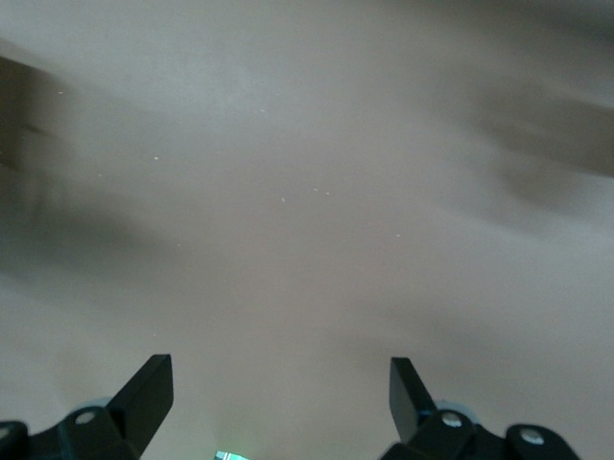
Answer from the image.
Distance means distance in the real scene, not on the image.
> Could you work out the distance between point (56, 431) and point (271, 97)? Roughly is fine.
Approximately 543 millimetres
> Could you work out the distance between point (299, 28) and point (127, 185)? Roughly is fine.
Approximately 376 millimetres
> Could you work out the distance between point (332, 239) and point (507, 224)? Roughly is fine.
Approximately 277 millimetres
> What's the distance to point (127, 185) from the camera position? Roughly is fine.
Approximately 618 millimetres
